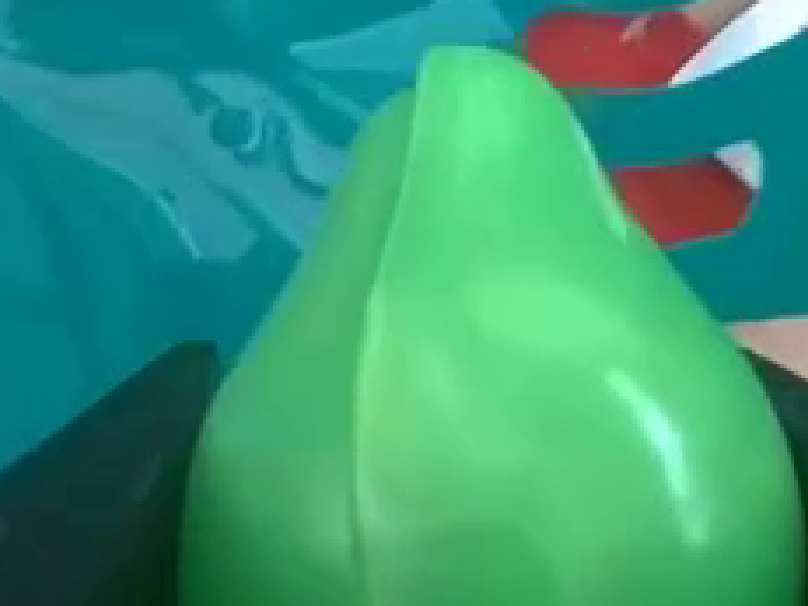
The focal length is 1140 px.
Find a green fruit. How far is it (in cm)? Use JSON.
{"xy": [498, 534], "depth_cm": 6.8}
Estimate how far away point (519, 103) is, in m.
0.089
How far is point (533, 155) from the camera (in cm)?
8.6
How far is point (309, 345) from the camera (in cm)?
7.7
